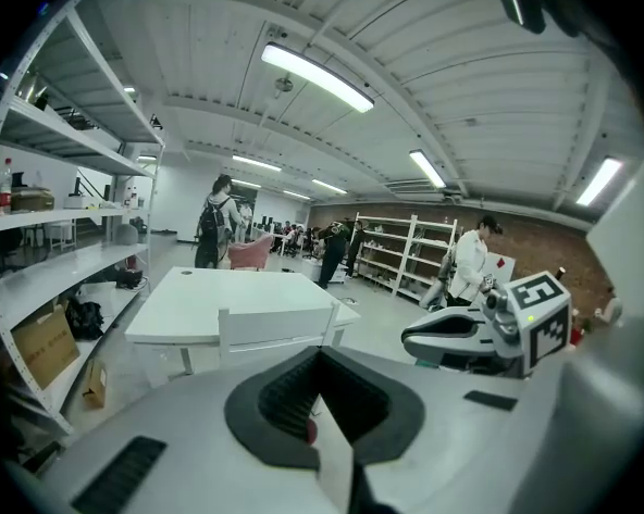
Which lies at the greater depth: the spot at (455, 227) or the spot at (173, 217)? the spot at (173, 217)
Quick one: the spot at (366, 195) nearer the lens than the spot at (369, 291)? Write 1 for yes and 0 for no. 0
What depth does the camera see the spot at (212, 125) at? about 251 centimeters
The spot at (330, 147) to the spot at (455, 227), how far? about 305 centimeters
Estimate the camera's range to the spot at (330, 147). about 306 centimeters
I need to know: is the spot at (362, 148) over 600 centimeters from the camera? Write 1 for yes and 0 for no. 0
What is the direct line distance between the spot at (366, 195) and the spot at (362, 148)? about 253 centimeters
